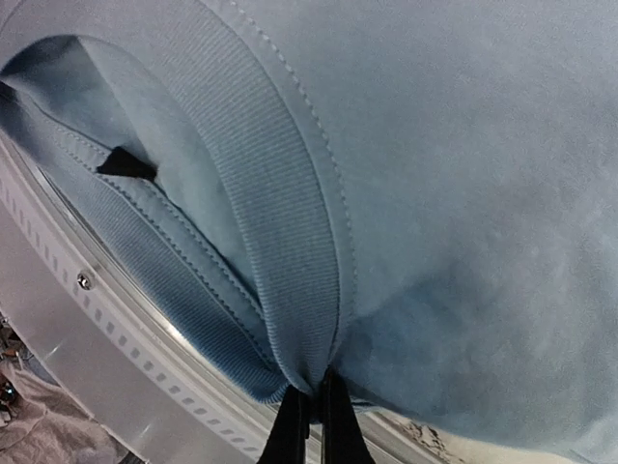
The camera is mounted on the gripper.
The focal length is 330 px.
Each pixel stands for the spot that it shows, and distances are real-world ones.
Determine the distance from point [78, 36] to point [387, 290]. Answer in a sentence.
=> As the crow flies, point [78, 36] to point [387, 290] is 0.111 m.
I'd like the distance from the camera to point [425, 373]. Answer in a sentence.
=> The image puts point [425, 373] at a depth of 0.089 m.
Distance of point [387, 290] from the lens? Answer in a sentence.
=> From the lens, point [387, 290] is about 0.081 m away.
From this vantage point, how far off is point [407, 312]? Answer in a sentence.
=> The estimated depth of point [407, 312] from the camera is 0.082 m.
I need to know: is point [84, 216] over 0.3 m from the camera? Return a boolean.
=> false
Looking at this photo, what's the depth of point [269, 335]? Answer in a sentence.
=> The camera sees point [269, 335] at a depth of 0.085 m.
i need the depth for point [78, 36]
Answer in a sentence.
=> The distance from the camera to point [78, 36] is 0.068 m.
